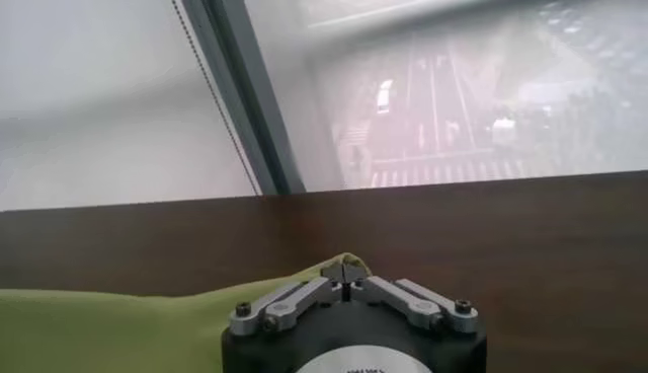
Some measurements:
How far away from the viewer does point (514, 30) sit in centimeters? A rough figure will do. 46 centimeters
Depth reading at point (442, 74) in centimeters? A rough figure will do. 52 centimeters
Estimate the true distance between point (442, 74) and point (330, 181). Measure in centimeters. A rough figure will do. 28 centimeters
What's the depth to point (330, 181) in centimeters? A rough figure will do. 67 centimeters
